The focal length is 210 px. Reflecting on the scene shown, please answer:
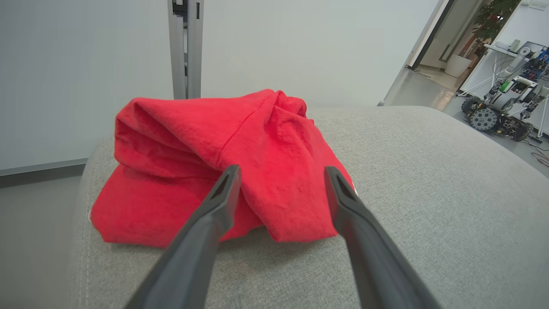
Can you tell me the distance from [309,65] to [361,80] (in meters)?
0.329

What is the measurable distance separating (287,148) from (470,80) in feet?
13.296

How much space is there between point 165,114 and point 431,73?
4.757 metres

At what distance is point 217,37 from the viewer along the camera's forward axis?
0.564 metres

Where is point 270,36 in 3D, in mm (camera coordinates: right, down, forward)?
(-10, -354, 627)

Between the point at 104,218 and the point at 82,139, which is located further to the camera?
the point at 82,139

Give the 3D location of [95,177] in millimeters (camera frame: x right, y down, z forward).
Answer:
(-232, 30, 265)

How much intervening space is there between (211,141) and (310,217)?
0.097 meters

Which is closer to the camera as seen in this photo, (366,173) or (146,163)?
(146,163)

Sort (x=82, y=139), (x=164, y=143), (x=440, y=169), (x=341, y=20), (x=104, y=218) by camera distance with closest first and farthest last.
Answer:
(x=164, y=143)
(x=104, y=218)
(x=440, y=169)
(x=82, y=139)
(x=341, y=20)

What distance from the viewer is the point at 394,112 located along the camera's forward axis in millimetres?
617

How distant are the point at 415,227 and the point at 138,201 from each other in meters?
0.329

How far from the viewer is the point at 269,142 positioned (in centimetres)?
17.3

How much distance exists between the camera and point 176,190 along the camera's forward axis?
188 millimetres

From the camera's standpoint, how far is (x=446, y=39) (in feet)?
11.328

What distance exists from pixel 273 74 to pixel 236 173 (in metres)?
0.675

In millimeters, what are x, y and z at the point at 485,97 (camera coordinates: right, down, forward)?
(2284, -613, 2164)

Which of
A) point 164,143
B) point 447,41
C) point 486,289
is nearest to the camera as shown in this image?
point 164,143

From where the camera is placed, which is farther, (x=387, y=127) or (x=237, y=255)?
(x=387, y=127)

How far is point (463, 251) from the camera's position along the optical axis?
0.873 feet

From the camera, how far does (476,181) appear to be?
416mm

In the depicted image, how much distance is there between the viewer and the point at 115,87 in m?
0.523

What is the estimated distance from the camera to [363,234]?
2.74 inches
